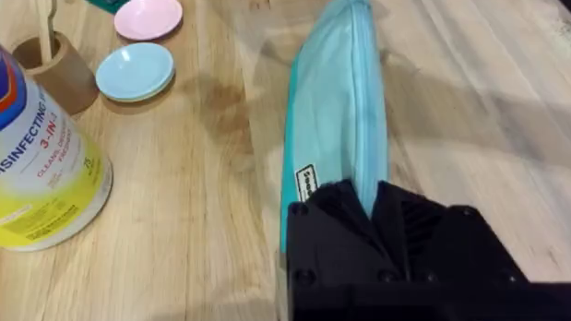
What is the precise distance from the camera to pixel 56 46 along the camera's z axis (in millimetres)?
313

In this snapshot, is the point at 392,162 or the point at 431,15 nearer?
the point at 392,162

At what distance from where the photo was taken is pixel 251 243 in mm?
266

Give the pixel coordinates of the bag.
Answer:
(344, 96)

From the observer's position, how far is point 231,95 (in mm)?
343

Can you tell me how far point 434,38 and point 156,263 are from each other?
1.185ft

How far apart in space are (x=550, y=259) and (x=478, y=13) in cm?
28.4

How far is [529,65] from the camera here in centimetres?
35.1

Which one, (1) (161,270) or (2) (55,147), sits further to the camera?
(1) (161,270)

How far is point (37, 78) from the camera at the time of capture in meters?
0.291

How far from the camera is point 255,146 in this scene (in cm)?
31.1

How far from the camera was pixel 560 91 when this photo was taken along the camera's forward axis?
332 millimetres

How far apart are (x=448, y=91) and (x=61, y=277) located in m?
0.380

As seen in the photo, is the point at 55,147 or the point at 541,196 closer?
the point at 55,147

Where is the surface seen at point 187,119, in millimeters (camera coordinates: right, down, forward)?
(-96, -40, 329)

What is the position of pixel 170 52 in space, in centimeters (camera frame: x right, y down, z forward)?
(-13.0, -12.2, 37.8)

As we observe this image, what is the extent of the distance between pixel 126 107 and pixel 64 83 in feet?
0.185

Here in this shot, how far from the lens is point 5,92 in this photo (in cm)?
18.6
